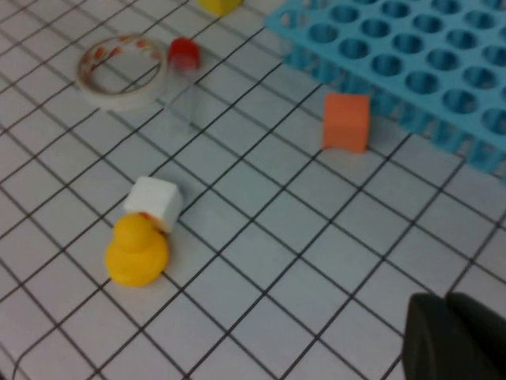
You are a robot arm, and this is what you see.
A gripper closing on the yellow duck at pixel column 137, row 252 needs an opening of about 4.5 centimeters.
